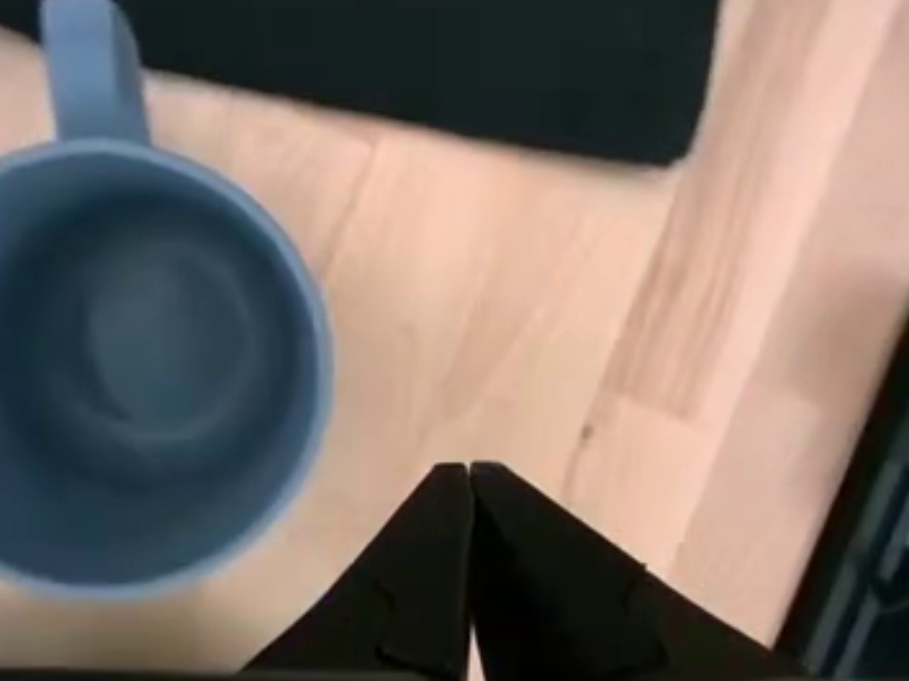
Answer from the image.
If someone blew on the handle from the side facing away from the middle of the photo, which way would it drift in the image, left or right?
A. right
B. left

A.

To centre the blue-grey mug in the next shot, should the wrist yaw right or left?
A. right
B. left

B.

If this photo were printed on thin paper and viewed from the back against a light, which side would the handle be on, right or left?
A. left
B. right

B.

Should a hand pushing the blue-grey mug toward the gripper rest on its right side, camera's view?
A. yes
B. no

B.

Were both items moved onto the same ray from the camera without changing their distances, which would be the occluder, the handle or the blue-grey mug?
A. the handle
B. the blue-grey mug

A.

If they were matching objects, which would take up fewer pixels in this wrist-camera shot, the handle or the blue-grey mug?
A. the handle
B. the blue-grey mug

B.

